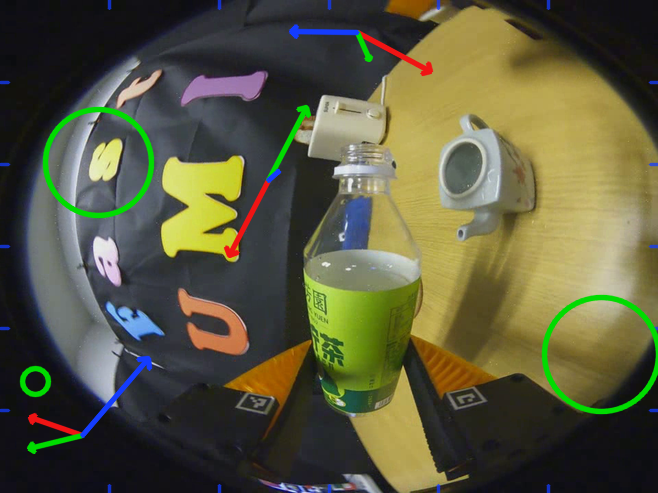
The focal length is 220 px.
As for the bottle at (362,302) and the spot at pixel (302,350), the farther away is the spot at pixel (302,350).
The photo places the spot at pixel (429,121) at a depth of 27 centimeters.
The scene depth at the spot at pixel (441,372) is 8 centimeters.
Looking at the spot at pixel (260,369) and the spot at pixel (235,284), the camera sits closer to the spot at pixel (260,369).
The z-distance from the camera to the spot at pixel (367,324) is 9 centimeters.
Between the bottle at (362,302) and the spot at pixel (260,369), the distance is 7 centimeters.
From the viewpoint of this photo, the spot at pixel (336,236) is 10 centimeters away.
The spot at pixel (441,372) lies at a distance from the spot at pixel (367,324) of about 5 centimeters.
